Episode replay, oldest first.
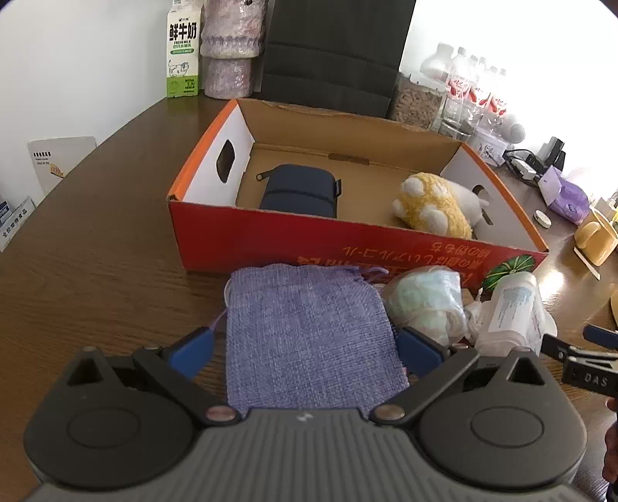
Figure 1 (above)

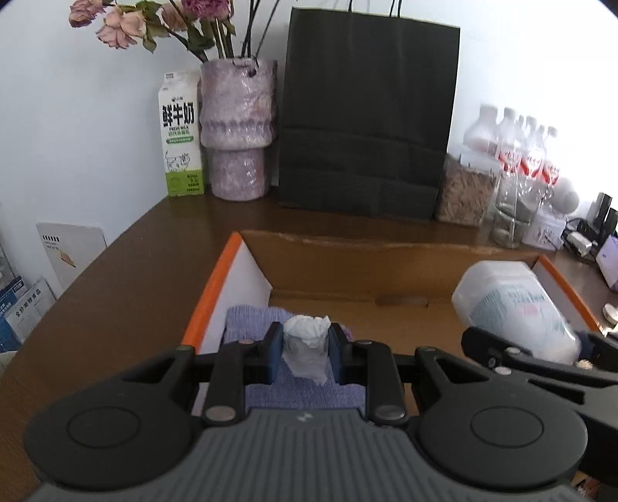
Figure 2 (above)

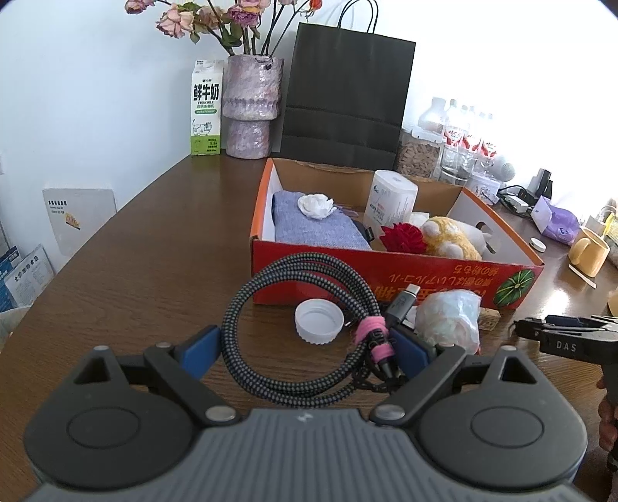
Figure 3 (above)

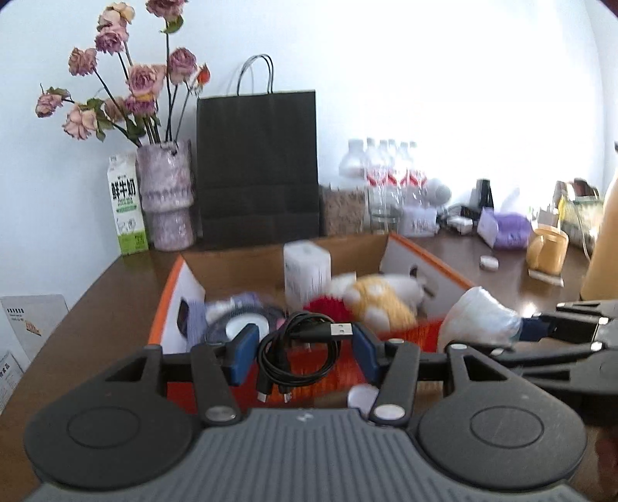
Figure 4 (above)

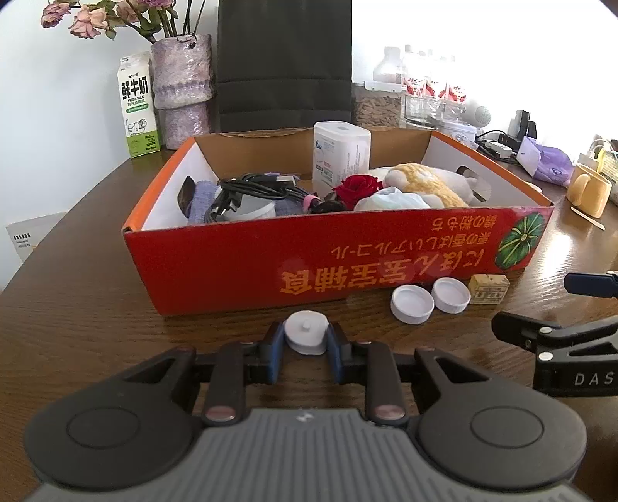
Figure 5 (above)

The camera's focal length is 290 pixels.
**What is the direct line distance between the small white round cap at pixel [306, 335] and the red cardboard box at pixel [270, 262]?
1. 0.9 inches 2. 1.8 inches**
2. 1.8 inches

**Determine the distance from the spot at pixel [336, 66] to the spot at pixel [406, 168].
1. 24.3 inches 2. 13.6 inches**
2. 13.6 inches

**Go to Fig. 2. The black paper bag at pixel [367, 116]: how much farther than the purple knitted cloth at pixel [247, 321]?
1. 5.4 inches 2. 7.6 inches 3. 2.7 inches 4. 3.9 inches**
2. 7.6 inches

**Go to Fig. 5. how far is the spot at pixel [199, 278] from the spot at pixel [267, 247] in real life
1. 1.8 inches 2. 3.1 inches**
1. 1.8 inches

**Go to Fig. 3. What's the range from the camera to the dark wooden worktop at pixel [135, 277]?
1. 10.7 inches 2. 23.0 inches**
1. 10.7 inches

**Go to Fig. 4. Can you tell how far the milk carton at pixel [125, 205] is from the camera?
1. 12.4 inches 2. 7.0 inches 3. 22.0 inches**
3. 22.0 inches

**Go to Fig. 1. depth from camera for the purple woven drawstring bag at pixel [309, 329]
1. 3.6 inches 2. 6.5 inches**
2. 6.5 inches

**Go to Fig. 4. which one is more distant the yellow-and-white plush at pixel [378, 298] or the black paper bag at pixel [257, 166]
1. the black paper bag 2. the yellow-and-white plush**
1. the black paper bag

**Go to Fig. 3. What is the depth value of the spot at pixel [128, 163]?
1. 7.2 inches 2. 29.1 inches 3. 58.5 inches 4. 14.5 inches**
2. 29.1 inches

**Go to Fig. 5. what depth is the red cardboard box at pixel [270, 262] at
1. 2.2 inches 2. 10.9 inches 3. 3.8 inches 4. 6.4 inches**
4. 6.4 inches

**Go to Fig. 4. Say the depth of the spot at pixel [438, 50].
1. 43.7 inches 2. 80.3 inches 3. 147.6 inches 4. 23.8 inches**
4. 23.8 inches

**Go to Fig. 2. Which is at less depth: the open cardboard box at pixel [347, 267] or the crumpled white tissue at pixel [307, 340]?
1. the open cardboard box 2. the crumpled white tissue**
2. the crumpled white tissue

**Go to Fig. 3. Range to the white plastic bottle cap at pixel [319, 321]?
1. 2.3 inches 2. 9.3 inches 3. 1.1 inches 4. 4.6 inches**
2. 9.3 inches

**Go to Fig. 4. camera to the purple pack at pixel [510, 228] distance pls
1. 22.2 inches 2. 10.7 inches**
1. 22.2 inches

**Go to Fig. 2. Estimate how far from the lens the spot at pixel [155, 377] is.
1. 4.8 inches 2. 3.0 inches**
2. 3.0 inches

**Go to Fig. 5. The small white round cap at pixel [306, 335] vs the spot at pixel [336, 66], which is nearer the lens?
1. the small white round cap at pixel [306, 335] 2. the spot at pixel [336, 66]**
1. the small white round cap at pixel [306, 335]

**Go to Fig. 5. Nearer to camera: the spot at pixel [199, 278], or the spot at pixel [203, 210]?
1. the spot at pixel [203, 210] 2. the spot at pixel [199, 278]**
2. the spot at pixel [199, 278]

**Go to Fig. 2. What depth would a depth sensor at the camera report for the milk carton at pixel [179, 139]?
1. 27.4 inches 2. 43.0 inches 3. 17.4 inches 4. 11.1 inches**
3. 17.4 inches

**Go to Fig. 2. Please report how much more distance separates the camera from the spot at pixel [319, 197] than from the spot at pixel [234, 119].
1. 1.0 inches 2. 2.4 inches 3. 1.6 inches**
2. 2.4 inches

